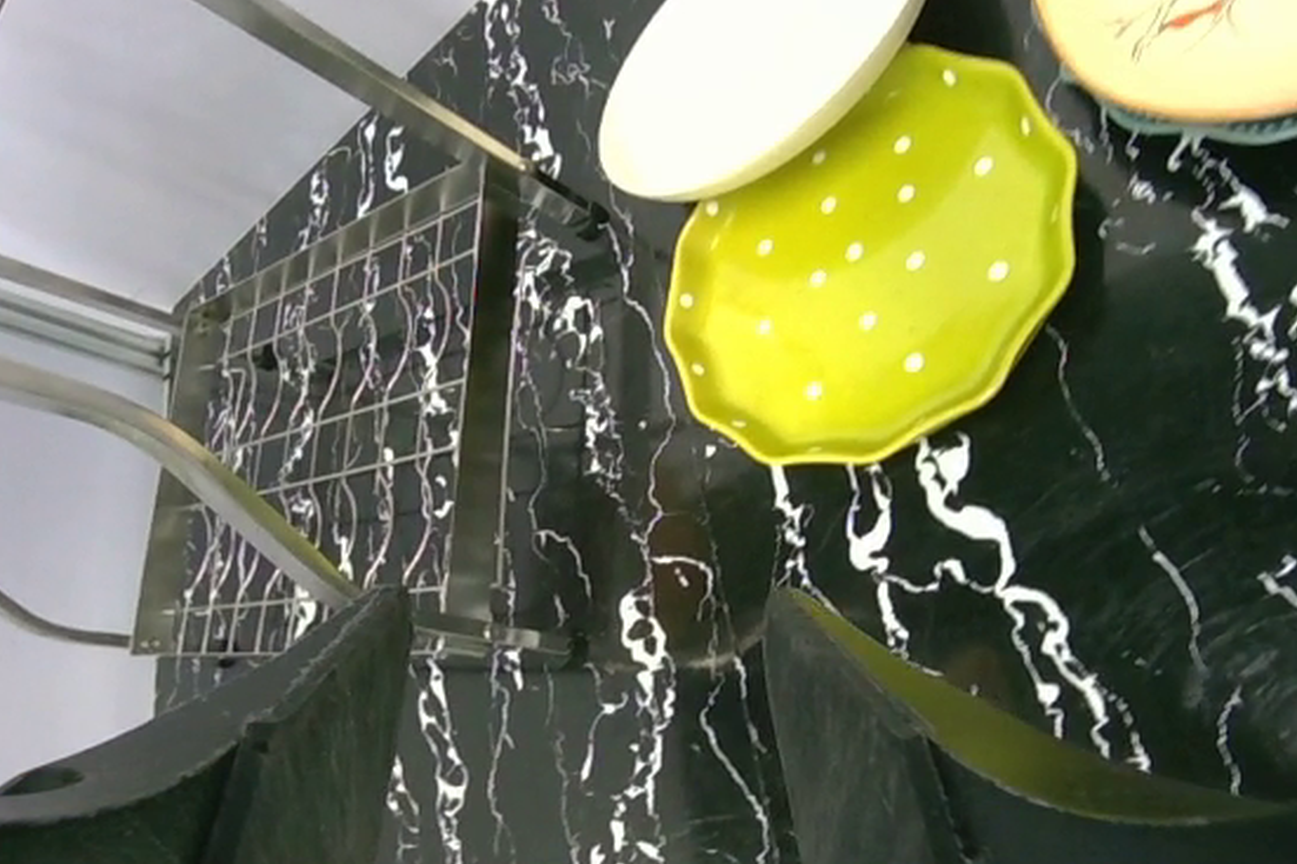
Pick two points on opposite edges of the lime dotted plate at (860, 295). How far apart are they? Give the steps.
Real size ≈ 19.0 cm
Opposite edges: (694, 414), (1060, 137)
Size in pixels = sqrt((1060 - 694)^2 + (414 - 137)^2) = 459 px
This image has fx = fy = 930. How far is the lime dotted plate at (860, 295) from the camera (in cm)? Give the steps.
Depth = focal length * real size / size in pixels = 930 * 19.0 / 459 = 38.5 cm
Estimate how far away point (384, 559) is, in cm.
62.6
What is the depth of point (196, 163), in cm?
81.2
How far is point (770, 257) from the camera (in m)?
0.46
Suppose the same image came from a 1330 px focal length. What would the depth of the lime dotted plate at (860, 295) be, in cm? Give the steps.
Depth = focal length * real size / size in pixels = 1330 * 19.0 / 459 = 55.1 cm
